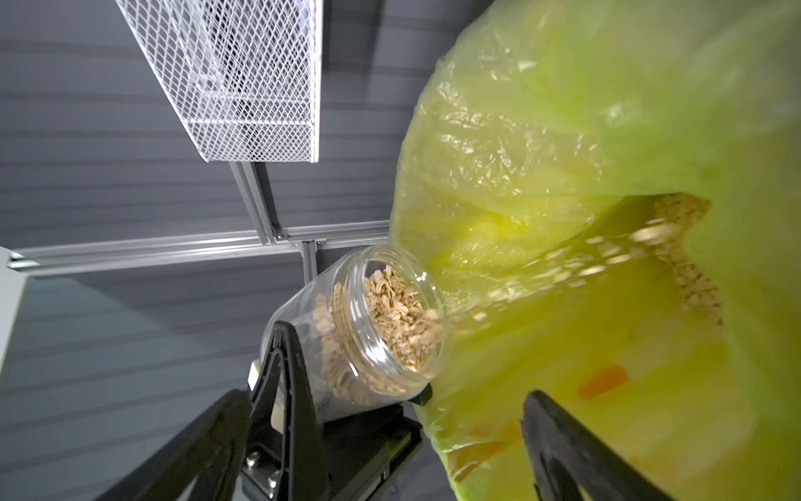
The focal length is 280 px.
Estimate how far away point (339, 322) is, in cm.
14.0
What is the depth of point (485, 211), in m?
0.228
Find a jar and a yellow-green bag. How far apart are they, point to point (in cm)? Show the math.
Jar: at (360, 380), depth ≈ 14.1 cm
Yellow-green bag: at (549, 180), depth ≈ 17.1 cm
Gap in the image plane ≈ 15.1 cm
Depth gap = 17.1 − 14.1 = 3.0 cm
Distance = √(gap in the image plane² + depth gap²) = √(15.1² + 3.0²) = 15.4 cm
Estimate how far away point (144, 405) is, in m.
0.530
